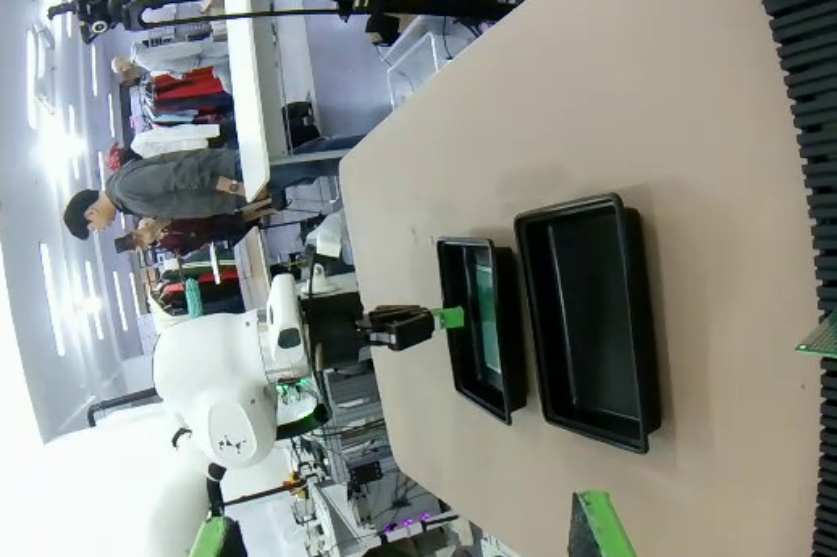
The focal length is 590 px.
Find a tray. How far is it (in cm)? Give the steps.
Location: (582, 251)
Edge pixels: (574, 203), (610, 442)
Apparent size = √((610 - 574)² + (442 - 203)²) = 242 px
Physical size ≈ 19.0 cm
Distance from the camera = focal length · physical size / apparent size = 590 · 19.0 / 242 = 46.3 cm
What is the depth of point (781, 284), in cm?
30.0
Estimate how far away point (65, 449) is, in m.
3.485
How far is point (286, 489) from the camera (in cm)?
286.0
